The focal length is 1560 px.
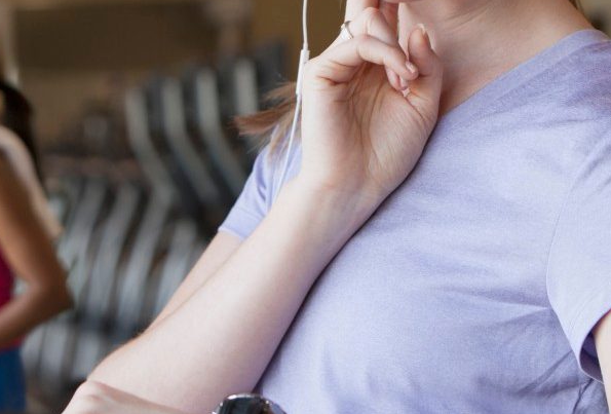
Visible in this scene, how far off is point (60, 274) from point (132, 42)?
9.39m

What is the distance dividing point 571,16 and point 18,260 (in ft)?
3.15

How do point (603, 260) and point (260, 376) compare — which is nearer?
point (603, 260)

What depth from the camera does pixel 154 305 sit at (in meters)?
6.51

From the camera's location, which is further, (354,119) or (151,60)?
(151,60)

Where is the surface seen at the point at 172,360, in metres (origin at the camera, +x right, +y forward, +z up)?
(-0.08, 0.88, -0.09)

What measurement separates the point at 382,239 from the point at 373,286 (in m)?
0.03

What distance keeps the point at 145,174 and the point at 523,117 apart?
20.2 ft

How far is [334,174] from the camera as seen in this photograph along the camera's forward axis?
0.83 meters

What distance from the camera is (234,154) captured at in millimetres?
5135

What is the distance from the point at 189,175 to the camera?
568 cm

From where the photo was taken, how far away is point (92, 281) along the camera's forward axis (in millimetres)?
6986

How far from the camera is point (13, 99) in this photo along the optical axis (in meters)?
1.78

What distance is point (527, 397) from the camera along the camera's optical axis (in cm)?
79

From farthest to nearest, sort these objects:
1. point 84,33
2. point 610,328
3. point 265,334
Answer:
point 84,33 > point 265,334 > point 610,328

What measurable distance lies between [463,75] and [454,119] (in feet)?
0.11

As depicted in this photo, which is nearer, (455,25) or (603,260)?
(603,260)

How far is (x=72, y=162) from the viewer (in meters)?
6.16

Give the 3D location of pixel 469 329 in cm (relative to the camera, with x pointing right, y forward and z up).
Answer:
(8, 78, -6)

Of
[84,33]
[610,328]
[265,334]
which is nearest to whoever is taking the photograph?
[610,328]

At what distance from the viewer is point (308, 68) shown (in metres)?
0.85

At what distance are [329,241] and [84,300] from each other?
563 centimetres

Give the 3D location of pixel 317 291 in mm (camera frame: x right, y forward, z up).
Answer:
(7, 848, -46)
